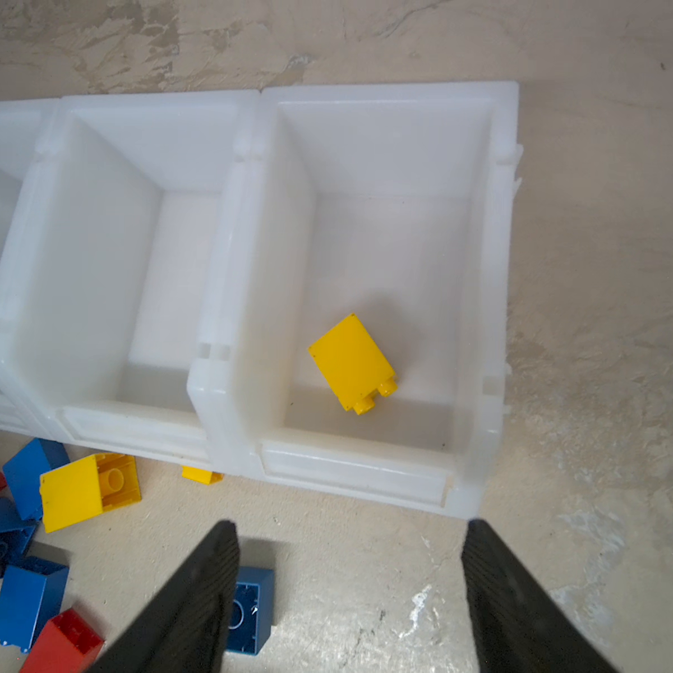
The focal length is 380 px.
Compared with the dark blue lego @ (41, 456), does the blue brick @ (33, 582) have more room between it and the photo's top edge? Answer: Yes
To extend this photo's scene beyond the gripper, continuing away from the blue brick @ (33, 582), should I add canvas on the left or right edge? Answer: Right
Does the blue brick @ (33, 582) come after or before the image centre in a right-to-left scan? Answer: After
